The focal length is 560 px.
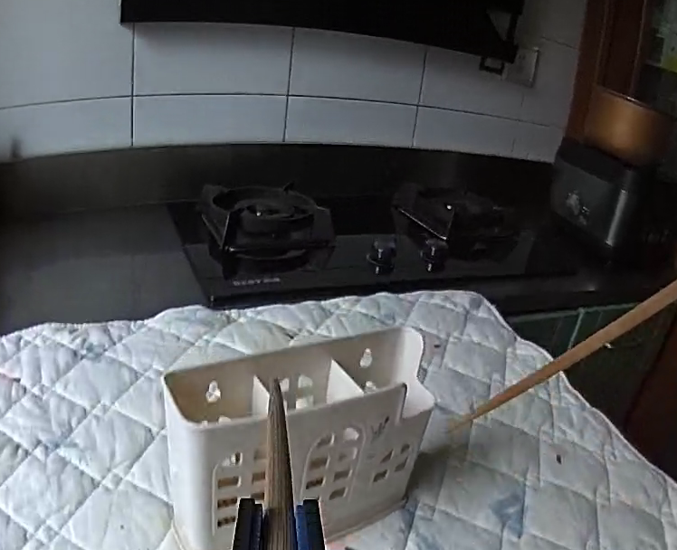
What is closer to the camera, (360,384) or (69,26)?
(360,384)

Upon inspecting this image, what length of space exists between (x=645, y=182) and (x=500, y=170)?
448 millimetres

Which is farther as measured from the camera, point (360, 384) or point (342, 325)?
point (342, 325)

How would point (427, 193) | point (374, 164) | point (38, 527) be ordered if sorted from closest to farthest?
point (38, 527) → point (427, 193) → point (374, 164)

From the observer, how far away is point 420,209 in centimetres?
115.7

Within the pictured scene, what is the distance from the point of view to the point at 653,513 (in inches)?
17.99

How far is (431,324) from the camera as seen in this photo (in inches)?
28.72

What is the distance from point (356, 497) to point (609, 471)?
11.81 inches

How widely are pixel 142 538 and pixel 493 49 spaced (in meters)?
1.260

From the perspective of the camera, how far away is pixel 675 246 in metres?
1.194

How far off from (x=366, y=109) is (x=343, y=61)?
12.9 centimetres

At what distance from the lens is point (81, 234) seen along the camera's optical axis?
92.7 cm

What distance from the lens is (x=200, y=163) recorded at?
1122 mm

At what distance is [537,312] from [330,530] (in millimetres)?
694

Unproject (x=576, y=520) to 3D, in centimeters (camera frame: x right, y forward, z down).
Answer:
(22.4, 44.1, 21.2)

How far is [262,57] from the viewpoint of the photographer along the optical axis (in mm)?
1102

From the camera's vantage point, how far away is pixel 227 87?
3.611 ft

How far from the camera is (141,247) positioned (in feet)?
2.967

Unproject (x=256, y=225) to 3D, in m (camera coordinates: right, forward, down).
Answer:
(-0.136, 0.937, -0.085)

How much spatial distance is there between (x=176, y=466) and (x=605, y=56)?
1530 millimetres

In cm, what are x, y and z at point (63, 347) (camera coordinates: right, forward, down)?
(-30.7, 57.0, 7.4)

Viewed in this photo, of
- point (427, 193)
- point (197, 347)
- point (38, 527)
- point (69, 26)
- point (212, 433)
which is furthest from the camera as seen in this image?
point (427, 193)

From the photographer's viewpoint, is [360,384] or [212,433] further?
[360,384]
